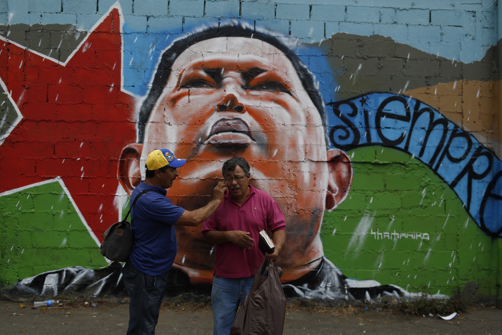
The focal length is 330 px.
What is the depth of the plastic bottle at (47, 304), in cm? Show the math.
Opposite edges: (33, 305), (59, 301)
Actual size ≈ 30.3 cm
Apparent size = √((59 - 33)² + (305 - 301)²) = 26 px
Distance from the camera = focal length × actual size / apparent size = 330 × 30.3 / 26 = 384.6 cm
